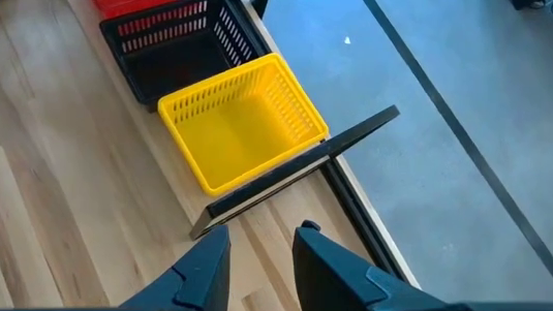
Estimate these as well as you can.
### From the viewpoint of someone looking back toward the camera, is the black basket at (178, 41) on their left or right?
Right

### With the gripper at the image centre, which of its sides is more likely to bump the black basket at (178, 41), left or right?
Left

